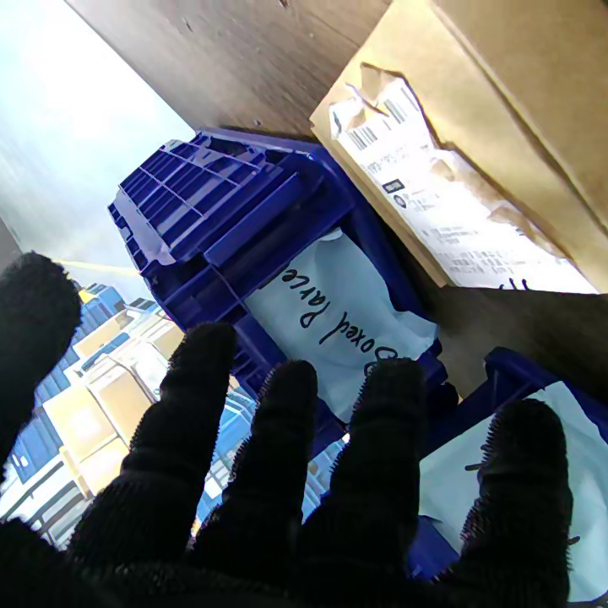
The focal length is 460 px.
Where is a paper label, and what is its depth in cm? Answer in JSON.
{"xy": [482, 250], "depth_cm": 16.8}
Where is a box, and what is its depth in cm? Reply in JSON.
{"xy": [553, 191], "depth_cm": 11.9}
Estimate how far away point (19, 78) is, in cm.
79.2
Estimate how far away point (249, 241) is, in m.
0.268
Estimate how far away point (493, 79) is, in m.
0.109
